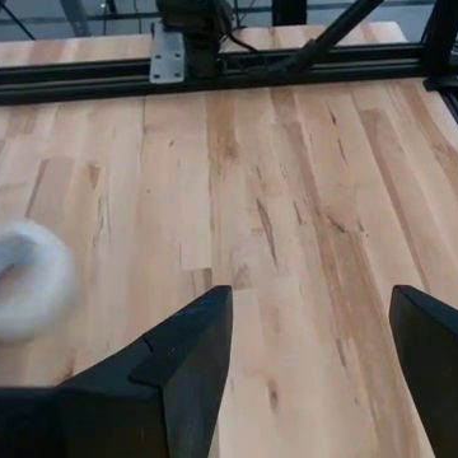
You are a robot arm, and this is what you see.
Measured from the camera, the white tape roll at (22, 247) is seventeen inches away.
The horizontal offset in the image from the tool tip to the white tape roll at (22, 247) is twelve inches to the left.
